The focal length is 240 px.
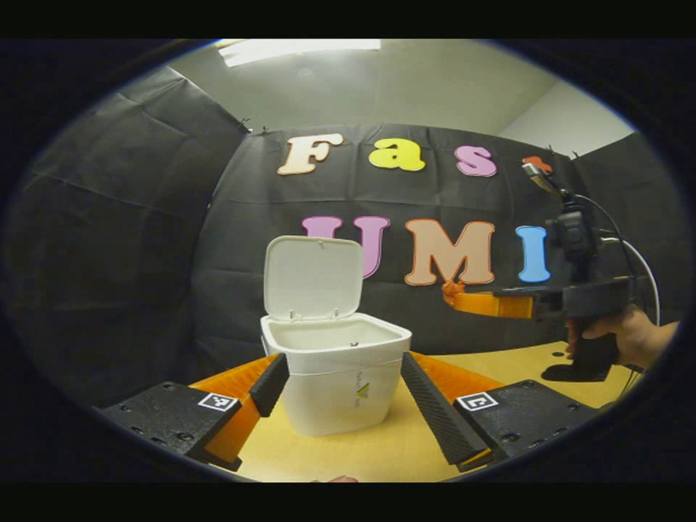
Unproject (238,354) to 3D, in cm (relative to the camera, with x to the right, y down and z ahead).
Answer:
(-45.2, 43.7, 79.2)

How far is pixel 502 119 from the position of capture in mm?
1300

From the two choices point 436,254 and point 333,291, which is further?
point 436,254

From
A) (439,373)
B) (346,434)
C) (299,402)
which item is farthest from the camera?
(346,434)

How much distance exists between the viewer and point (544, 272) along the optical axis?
66.9 centimetres

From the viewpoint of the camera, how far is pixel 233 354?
79.1cm

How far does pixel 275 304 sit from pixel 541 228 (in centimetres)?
97.9

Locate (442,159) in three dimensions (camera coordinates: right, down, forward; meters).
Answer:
(0.388, -0.473, 0.800)

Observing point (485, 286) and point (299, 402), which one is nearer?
point (299, 402)

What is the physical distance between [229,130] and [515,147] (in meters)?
1.40

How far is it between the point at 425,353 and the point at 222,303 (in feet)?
2.71

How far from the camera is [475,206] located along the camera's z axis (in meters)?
0.73

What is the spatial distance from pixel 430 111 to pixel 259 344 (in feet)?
7.33

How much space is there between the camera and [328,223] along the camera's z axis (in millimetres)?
828

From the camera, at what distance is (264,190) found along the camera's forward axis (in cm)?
87.3

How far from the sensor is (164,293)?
635 mm

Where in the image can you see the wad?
(449, 291)

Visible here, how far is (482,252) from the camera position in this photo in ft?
2.36

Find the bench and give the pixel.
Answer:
(536,362)
